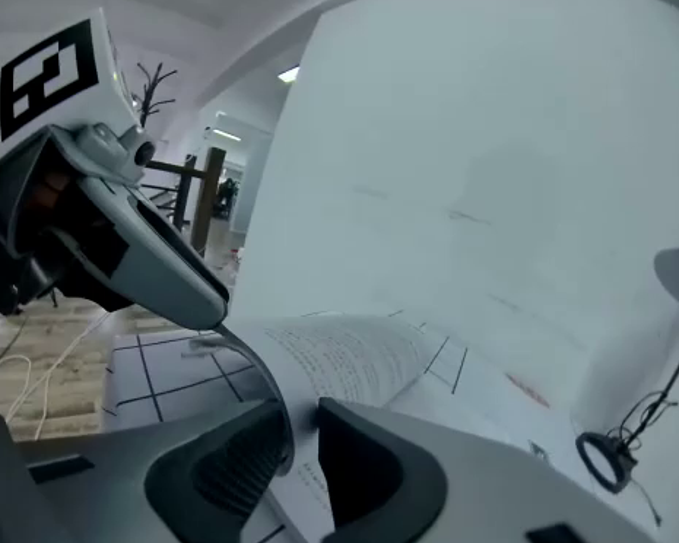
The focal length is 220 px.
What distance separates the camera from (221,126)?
12.098ft

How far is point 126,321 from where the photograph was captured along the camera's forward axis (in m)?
1.02

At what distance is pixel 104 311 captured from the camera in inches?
38.46

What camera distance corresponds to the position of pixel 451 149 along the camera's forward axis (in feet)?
1.84

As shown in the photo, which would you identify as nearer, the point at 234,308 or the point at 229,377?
the point at 229,377

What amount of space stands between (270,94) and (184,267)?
490.1 cm

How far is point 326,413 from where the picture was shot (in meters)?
0.09

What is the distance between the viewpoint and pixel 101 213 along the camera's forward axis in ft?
0.19

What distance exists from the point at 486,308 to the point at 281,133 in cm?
118.5

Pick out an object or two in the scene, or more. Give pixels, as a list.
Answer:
- curled page [269,381]

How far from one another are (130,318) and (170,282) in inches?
65.78

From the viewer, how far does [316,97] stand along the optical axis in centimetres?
89.9

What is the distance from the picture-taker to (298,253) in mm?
912

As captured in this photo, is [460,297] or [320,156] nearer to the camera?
[460,297]

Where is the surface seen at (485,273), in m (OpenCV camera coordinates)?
(0.356, 0.000, 0.503)

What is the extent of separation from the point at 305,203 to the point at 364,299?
1.567 feet

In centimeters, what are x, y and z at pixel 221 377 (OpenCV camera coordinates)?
(-11.1, 10.2, 17.6)

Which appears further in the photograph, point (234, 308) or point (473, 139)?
point (234, 308)
